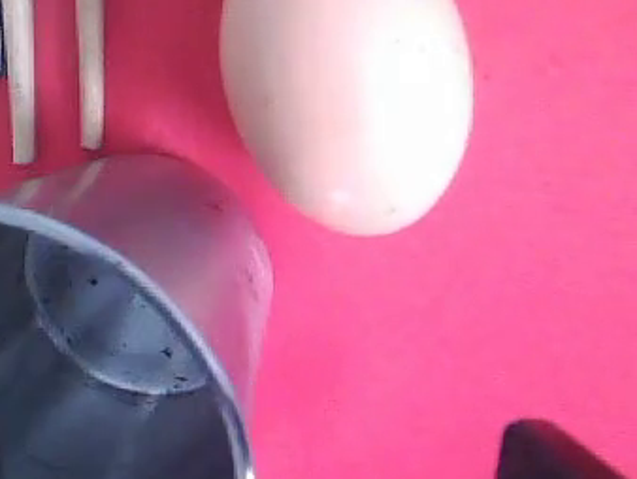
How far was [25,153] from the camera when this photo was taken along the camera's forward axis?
19.2cm

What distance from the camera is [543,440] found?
111 mm

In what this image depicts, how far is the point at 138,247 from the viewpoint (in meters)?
0.125

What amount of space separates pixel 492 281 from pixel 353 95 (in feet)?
0.207

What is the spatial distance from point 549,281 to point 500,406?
29 millimetres

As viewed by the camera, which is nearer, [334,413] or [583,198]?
[583,198]

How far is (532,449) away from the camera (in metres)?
0.108

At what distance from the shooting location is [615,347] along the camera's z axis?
19.3cm

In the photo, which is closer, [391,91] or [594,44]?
[391,91]

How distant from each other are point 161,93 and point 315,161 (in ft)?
0.169

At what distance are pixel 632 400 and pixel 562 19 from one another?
0.078 meters

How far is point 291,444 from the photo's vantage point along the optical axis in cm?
20.9

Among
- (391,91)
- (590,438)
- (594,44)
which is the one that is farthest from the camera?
(590,438)

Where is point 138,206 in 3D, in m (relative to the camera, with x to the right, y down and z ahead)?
(-0.028, -0.005, 0.144)

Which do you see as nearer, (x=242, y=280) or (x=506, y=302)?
(x=242, y=280)

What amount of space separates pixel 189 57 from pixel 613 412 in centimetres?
11.3

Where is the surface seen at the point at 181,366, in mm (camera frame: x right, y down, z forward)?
(-31, 29, 208)

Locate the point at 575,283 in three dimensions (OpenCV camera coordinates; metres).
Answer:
(0.051, 0.009, 0.190)

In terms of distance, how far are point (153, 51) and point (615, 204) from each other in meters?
0.096

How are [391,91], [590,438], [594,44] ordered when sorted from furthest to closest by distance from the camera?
[590,438] → [594,44] → [391,91]

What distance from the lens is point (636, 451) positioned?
0.200 metres

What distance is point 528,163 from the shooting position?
0.604 feet

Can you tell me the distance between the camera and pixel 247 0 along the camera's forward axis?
0.152 m
